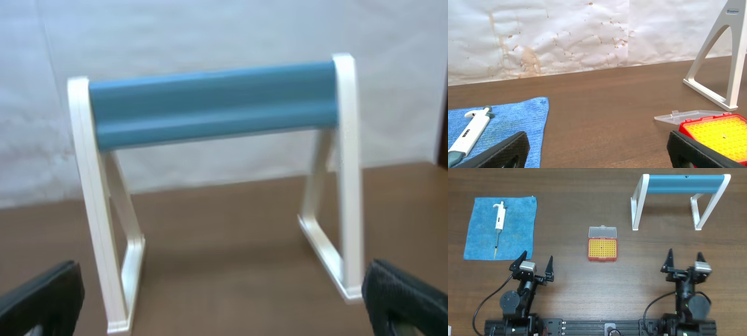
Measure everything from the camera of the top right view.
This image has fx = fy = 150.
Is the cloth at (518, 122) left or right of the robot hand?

Left

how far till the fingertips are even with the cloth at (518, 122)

Approx. 8.0 in

